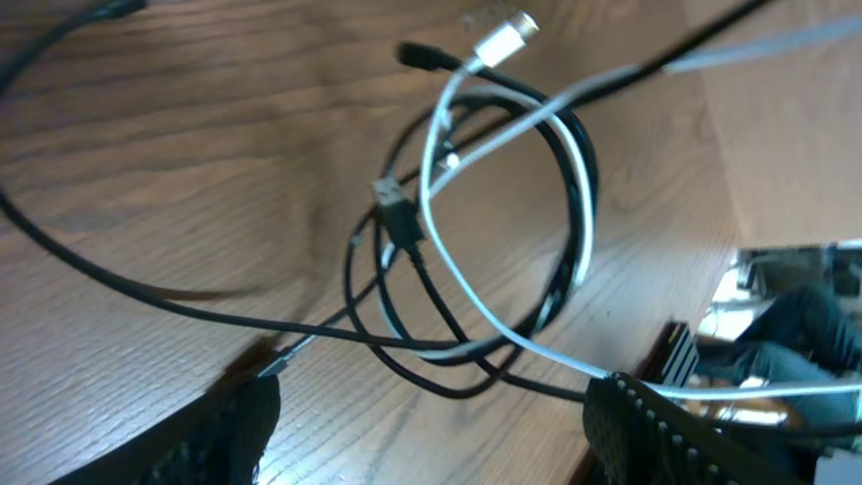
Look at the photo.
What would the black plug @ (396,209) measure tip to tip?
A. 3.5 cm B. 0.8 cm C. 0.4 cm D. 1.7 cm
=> A. 3.5 cm
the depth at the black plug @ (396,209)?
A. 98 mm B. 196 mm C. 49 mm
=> B. 196 mm
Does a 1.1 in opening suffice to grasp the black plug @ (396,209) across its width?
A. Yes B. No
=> A. Yes
